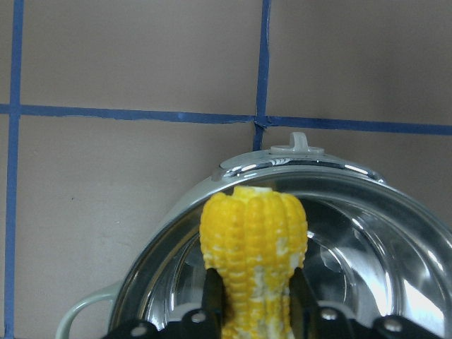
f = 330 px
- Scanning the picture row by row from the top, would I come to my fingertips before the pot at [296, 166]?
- No.
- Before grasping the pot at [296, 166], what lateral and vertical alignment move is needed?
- Just 1.1 in right and 2.2 in up.
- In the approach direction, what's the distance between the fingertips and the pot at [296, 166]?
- Close to 1.6 in.
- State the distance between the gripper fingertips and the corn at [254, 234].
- 1.3 in from the fingertips.
